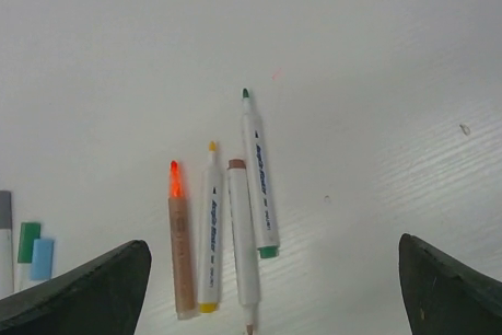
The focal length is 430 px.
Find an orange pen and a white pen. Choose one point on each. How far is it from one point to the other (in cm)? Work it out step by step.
Orange pen: at (184, 295), depth: about 28.3 cm
White pen: at (243, 231), depth: about 28.2 cm
Difference across the image: about 5.7 cm
Depth difference = 28.3 - 28.2 = 0.1 cm
Total distance = sqrt(difference across the image^2 + depth difference^2) = sqrt(5.7^2 + 0.1^2) = 5.7 cm
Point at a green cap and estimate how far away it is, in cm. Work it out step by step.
Pixel: (28, 228)
Edges: (26, 262), (31, 223)
Span in the image = sqrt((31 - 26)^2 + (262 - 223)^2) = 39 px
Actual span: about 2.9 cm
Depth = focal length * actual span / span in the image = 430 * 2.9 / 39 = 32.0 cm
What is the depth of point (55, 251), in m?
0.319
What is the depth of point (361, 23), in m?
0.279
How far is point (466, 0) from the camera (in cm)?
26.4
